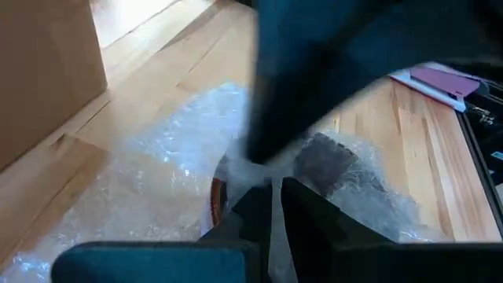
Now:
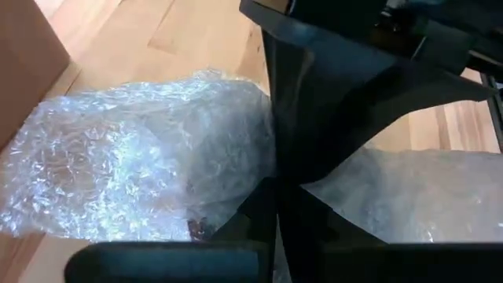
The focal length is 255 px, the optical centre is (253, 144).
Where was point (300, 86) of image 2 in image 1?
moved
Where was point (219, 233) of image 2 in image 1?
on the gripper
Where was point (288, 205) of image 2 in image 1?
on the gripper
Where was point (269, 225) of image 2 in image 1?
on the gripper
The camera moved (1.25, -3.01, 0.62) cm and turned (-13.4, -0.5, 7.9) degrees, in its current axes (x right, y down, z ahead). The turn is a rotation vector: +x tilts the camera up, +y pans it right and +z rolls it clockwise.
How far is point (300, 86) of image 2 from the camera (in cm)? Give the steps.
Same point in image 1: it moved, so can't triangulate
Depth ≈ 8.2 cm
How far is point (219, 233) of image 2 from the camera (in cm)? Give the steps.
Same point in image 1: it moves with the camera, so can't triangulate
Depth ≈ 6.1 cm
